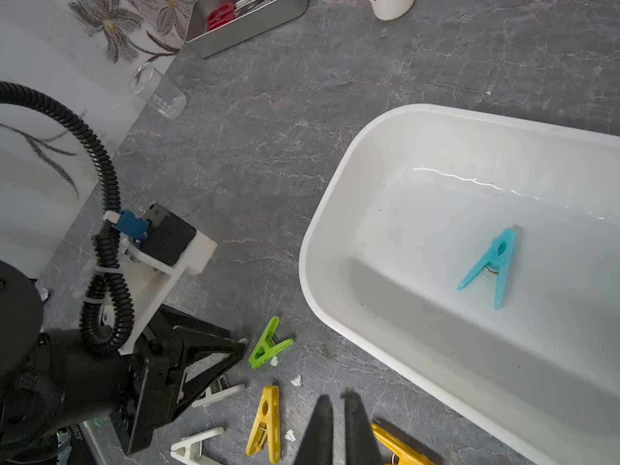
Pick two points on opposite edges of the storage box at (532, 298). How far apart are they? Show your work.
Physical span ≈ 16.5 cm
Edges: (507, 445), (563, 127)
Apparent span = √((563 − 507)² + (445 − 127)²) = 323 px
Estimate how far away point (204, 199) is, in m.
0.377
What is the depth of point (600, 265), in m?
0.194
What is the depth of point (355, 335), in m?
0.184
